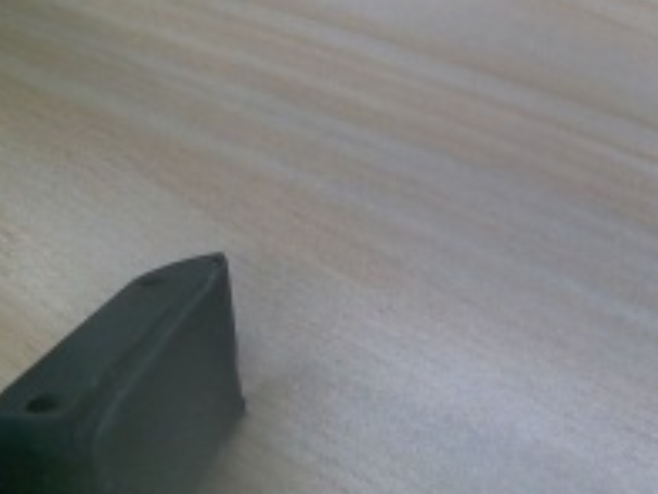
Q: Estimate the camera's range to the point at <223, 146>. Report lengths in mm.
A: About 129 mm.
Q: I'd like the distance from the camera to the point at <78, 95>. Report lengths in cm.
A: About 14.0 cm.
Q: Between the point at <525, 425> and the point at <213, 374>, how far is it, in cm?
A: 4.3 cm
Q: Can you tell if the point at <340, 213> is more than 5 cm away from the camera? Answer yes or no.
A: yes
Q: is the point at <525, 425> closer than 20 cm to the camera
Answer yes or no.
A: yes
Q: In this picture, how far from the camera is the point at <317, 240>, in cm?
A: Estimated at 11.8 cm.
